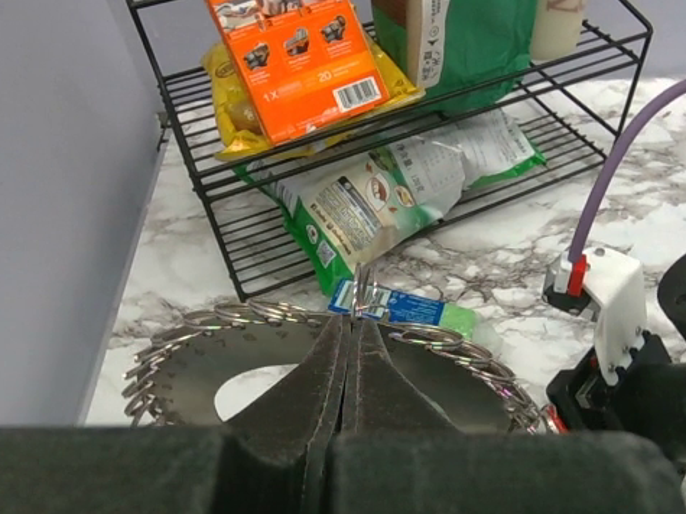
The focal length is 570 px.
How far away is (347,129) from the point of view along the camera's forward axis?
0.44 meters

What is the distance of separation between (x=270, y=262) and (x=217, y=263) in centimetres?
5.5

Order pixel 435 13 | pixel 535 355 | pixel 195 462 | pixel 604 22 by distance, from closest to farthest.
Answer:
pixel 195 462
pixel 435 13
pixel 535 355
pixel 604 22

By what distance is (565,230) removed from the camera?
1.887 ft

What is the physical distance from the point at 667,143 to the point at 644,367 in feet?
1.39

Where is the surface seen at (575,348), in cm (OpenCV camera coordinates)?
(20.7, 8.2, 49.0)

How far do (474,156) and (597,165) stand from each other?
186mm

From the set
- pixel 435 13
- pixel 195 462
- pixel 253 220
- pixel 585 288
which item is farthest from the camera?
pixel 253 220

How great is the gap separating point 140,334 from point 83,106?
239mm

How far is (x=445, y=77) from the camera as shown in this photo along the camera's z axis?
1.461 feet

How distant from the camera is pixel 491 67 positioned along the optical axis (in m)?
0.46

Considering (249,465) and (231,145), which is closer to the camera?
(249,465)

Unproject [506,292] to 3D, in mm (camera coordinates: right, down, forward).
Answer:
(157, 34, 535)

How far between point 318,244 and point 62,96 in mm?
284

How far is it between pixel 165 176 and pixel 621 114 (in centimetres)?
56.2

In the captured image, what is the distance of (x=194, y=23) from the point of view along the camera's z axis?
691 millimetres

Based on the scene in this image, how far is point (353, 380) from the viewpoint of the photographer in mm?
99

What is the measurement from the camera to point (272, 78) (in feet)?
1.38

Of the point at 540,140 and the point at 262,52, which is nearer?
the point at 262,52

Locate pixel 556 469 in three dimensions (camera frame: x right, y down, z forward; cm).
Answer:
(1.2, 1.2, 3.2)

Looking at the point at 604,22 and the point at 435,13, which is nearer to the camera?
the point at 435,13

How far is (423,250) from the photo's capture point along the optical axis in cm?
57.6

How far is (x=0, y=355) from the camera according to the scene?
441 mm
